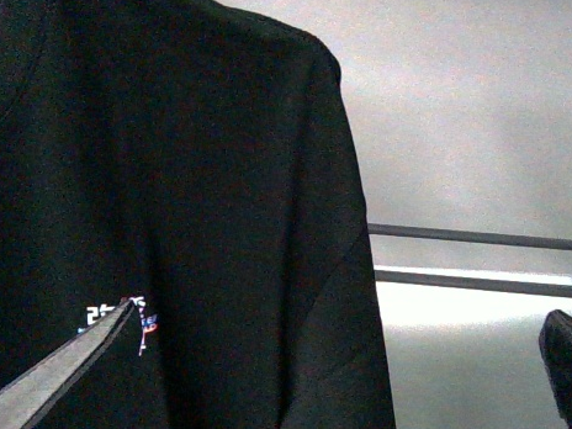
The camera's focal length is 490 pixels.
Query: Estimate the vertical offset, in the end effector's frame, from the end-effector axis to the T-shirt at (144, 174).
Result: down: 3.6 cm
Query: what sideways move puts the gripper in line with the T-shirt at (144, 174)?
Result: left: 8.6 cm
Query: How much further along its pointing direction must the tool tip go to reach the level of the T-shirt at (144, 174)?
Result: about 15.6 cm
